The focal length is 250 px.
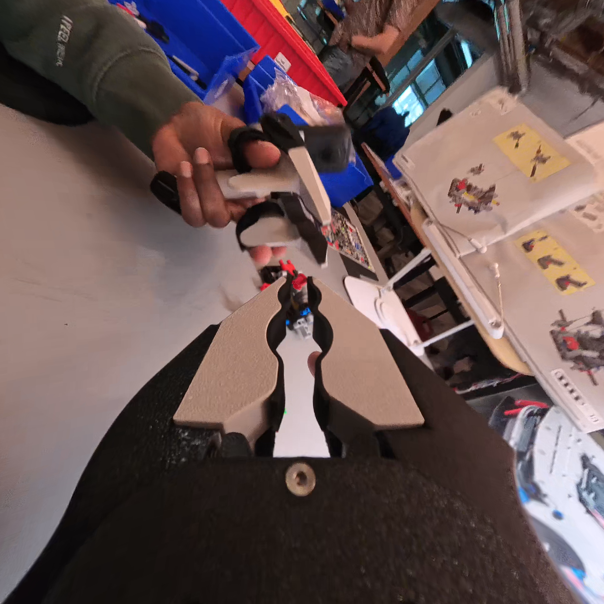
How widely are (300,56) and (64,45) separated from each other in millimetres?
653

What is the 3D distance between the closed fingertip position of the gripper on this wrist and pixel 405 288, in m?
3.00

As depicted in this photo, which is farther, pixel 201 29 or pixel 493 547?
pixel 201 29

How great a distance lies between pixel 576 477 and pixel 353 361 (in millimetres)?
473

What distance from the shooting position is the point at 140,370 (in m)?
0.18

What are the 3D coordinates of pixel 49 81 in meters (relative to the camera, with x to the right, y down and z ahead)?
(-0.227, -0.198, 0.227)

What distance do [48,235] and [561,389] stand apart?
1.747ft

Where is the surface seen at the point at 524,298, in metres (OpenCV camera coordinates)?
(0.302, -0.004, 0.344)

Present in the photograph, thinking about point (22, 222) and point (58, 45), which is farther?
point (58, 45)

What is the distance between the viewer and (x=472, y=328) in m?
1.73

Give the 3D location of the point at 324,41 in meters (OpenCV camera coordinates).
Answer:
(0.320, -3.662, 3.556)

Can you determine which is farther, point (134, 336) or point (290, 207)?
point (290, 207)

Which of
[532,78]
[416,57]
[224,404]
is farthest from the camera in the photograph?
[416,57]

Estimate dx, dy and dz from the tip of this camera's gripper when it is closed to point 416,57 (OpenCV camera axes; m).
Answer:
(2.200, -4.697, 4.722)

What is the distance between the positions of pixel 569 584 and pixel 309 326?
0.45 meters

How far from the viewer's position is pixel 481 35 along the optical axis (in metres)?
3.74

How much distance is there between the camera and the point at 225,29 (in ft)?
1.64

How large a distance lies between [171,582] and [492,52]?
5879 mm

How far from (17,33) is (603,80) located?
5041 mm

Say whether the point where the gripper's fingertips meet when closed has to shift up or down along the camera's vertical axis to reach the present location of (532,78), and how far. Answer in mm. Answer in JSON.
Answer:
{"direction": "up", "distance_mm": 3268}

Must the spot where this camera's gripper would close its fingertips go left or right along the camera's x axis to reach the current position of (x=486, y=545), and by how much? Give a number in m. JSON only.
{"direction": "right", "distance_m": 0.030}

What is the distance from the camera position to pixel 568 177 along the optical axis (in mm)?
346

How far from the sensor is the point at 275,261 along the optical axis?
357mm

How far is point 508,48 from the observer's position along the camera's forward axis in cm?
334.9

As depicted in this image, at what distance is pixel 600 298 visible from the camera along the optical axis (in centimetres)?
31.5

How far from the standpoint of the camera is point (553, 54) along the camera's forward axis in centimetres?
325.5

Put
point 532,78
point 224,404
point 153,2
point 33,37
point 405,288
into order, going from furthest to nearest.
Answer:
1. point 532,78
2. point 405,288
3. point 153,2
4. point 33,37
5. point 224,404
